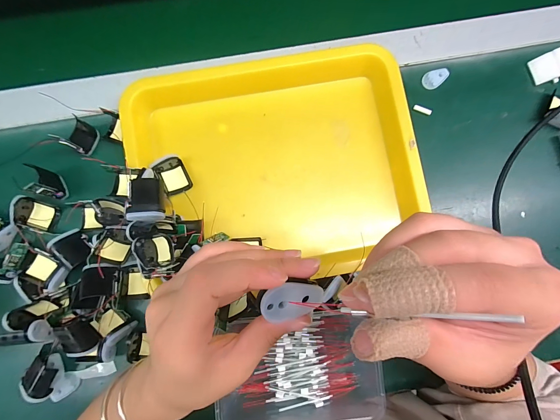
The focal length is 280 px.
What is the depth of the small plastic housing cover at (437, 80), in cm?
36.1
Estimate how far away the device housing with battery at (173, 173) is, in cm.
33.1
